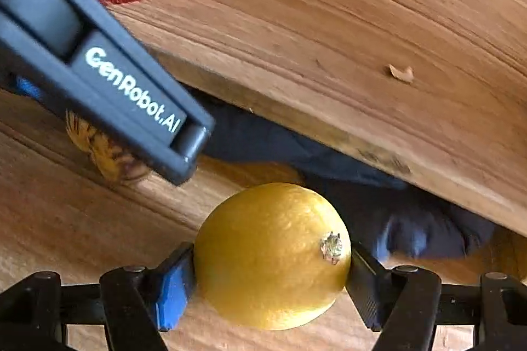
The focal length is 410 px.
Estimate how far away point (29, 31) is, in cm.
6.2
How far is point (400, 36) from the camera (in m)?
0.230
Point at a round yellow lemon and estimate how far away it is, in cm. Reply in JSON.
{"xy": [273, 255], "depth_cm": 11.3}
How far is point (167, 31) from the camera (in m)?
0.169
